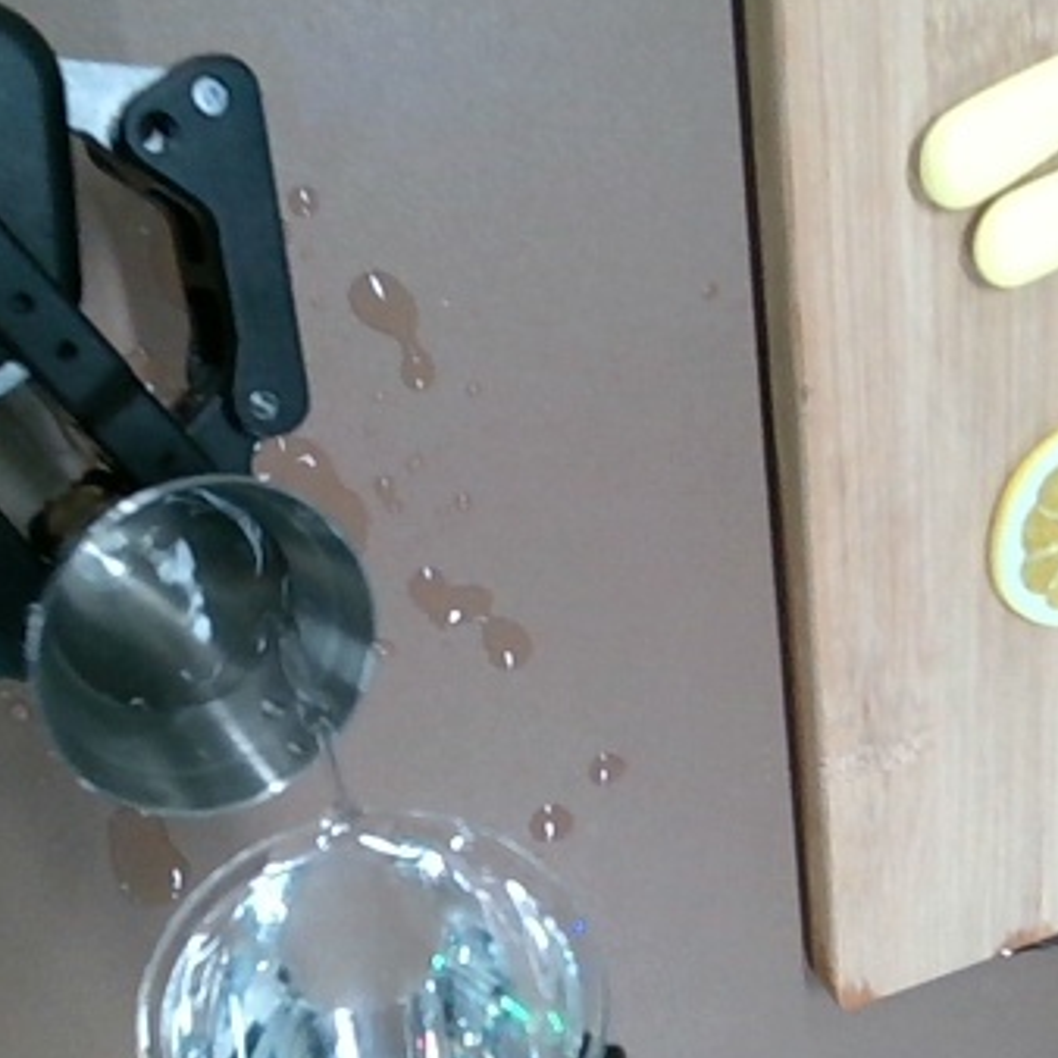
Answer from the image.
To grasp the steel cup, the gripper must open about 4.3 cm.
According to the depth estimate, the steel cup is 15.7 cm from the camera.
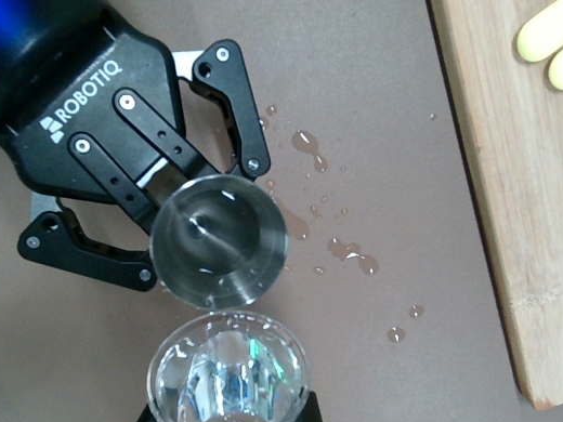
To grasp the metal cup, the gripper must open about 4.3 cm.
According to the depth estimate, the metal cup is 14.0 cm from the camera.
